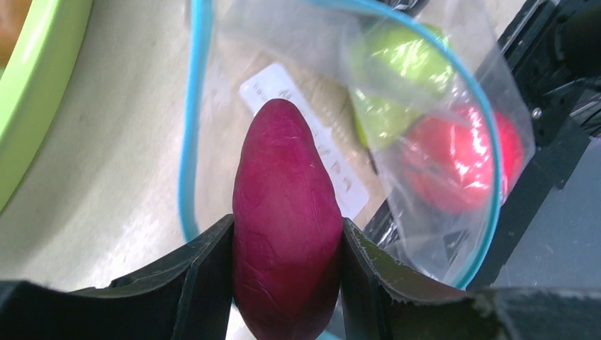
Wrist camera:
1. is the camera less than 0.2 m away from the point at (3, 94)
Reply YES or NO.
YES
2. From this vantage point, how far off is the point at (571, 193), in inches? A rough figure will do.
12 in
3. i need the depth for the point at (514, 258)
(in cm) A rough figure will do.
27 cm
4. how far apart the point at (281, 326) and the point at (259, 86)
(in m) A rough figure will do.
0.17 m
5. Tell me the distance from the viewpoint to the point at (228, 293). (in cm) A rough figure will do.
11 cm
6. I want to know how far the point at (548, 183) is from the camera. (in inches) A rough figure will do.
11 in
